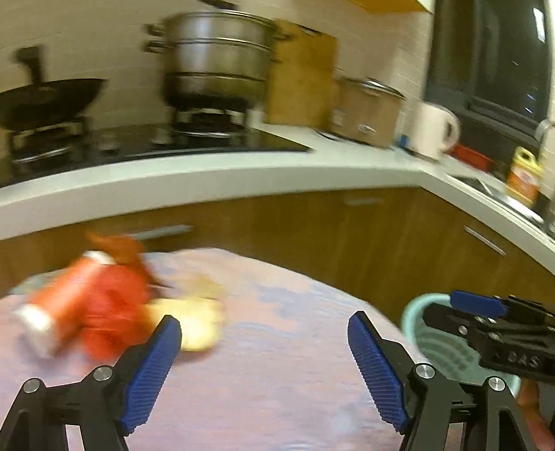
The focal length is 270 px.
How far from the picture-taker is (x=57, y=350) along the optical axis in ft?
0.597

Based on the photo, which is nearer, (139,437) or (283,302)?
(139,437)

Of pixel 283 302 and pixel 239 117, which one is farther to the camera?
pixel 239 117

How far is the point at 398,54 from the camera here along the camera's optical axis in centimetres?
98.4

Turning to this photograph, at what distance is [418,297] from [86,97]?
1.075m

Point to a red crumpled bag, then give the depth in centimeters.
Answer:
[111,313], 17.9 centimeters

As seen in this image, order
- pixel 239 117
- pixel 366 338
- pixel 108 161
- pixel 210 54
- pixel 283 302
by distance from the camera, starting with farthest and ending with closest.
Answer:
pixel 239 117
pixel 210 54
pixel 108 161
pixel 283 302
pixel 366 338

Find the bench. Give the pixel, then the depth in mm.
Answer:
(266, 397), 206 mm

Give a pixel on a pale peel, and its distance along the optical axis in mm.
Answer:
(199, 322), 248 mm

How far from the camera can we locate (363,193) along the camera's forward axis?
2.067 feet

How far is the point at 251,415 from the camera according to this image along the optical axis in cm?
18.7

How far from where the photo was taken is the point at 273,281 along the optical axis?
345 mm

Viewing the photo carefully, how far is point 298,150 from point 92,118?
0.669 metres

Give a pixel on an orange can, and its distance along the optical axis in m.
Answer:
(59, 304), 0.171 m

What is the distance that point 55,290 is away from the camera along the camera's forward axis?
0.179 metres

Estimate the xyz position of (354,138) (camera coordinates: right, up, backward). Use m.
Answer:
(0.274, 0.311, -0.902)

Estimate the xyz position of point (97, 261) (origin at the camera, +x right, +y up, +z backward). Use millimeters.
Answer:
(-181, -34, -230)

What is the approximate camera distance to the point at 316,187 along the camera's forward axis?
522 millimetres

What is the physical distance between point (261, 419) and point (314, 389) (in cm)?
6.0

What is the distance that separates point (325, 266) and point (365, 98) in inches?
23.46

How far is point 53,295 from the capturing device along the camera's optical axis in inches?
6.82
